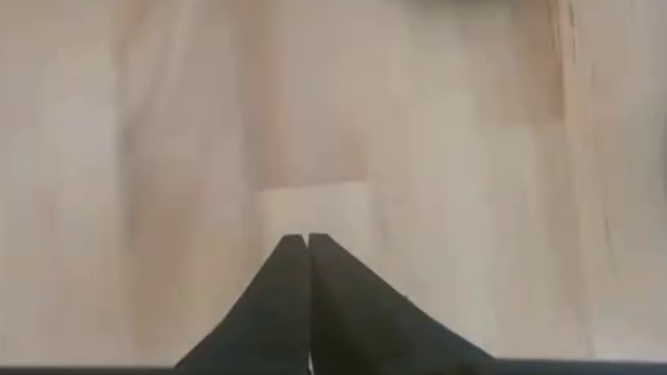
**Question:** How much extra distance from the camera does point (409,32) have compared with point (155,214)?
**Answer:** 3.4 cm

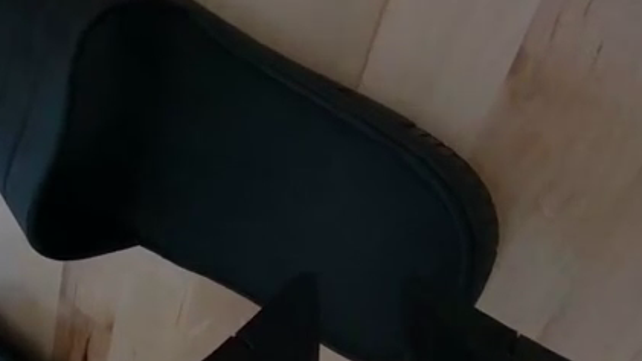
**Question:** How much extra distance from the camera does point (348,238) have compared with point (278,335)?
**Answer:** 9.4 cm

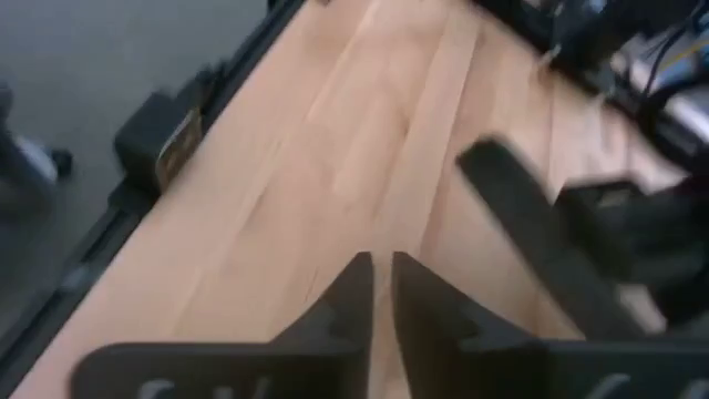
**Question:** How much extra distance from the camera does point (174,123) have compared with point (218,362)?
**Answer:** 17.4 cm

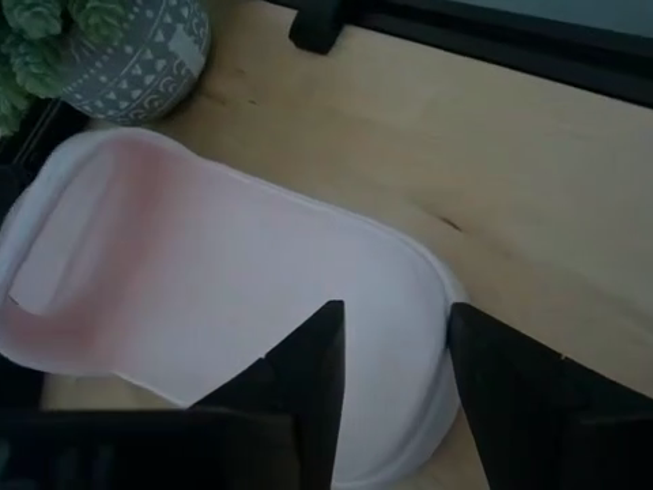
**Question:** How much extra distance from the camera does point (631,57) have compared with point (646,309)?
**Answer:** 2.1 cm

